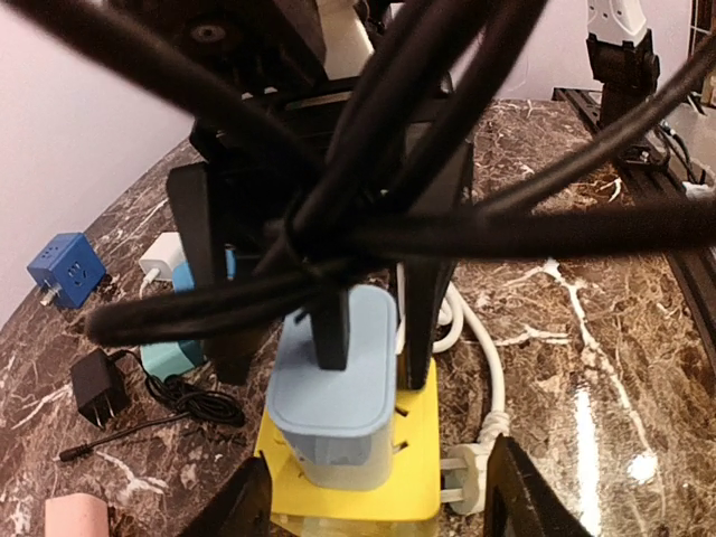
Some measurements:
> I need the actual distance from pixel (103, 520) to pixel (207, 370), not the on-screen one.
12.9 cm.
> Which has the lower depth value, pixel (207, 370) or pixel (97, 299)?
Pixel (207, 370).
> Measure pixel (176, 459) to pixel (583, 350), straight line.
26.6 cm.
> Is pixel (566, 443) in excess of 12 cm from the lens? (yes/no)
Yes.
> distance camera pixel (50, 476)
19.6 cm.
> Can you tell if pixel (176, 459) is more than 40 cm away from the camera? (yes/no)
No.
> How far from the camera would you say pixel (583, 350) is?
21.1 cm.
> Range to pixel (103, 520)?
16.3 cm.
